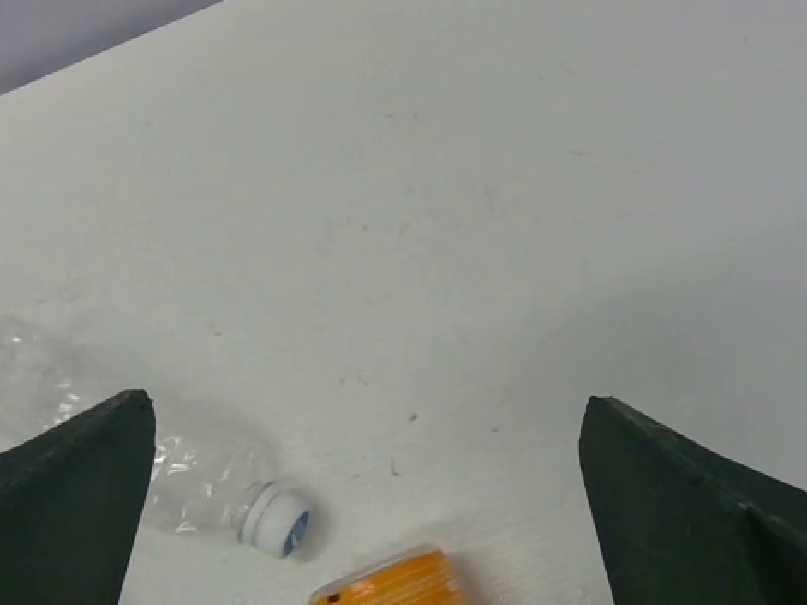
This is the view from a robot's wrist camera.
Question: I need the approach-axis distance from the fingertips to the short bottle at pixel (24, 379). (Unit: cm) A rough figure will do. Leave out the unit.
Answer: 15

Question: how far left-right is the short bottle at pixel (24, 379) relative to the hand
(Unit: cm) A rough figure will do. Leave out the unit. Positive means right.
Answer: -19

